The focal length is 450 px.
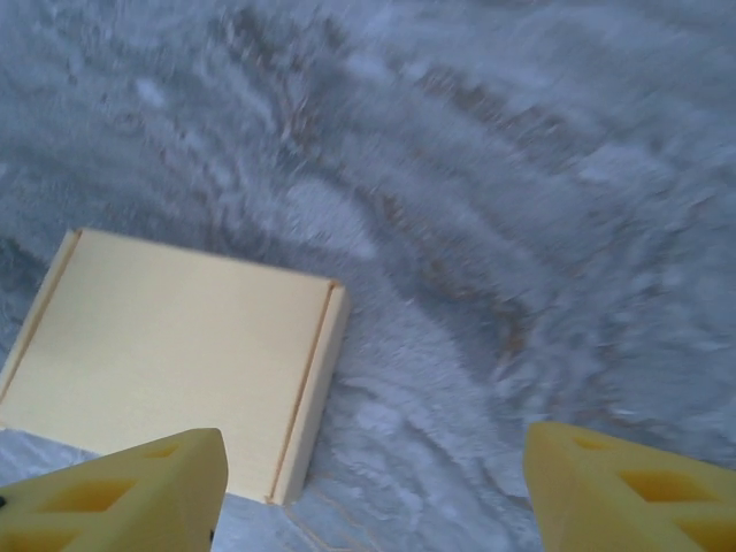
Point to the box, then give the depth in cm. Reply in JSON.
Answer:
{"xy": [173, 357], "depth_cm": 21.2}

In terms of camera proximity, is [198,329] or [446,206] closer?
[198,329]

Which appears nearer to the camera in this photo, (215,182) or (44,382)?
(44,382)

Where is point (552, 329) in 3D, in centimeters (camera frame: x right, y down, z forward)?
(9.9, 2.9, 24.2)

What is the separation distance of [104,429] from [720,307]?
0.316m

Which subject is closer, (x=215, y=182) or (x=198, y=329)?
(x=198, y=329)

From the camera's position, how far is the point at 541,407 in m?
0.230

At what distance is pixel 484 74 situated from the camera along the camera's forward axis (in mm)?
298

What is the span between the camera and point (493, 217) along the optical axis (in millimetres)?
265

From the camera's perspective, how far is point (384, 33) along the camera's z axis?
316mm

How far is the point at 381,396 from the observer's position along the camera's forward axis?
0.240 meters

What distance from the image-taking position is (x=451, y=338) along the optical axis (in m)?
0.246

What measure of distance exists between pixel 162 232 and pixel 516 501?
25.3cm

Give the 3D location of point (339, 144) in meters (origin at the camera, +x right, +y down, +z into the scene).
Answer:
(-0.019, -0.086, 0.291)

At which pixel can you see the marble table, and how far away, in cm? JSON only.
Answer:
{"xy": [518, 230], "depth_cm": 26.1}

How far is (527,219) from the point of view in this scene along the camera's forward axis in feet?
0.864

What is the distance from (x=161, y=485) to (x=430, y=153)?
0.821 feet

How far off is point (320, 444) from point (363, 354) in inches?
2.04

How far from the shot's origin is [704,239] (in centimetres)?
25.0
